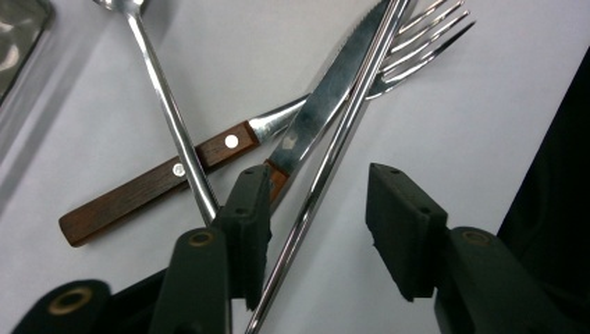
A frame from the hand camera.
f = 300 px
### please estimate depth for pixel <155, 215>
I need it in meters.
About 0.143 m from the camera.

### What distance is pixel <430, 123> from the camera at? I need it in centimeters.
I'd estimate 14.3 cm.

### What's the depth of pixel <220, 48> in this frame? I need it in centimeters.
Pixel <220, 48> sits about 14.9 cm away.

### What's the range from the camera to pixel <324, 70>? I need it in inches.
5.8 in from the camera.

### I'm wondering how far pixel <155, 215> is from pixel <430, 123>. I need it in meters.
It's about 0.138 m.

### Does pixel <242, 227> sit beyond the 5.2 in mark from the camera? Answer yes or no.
No

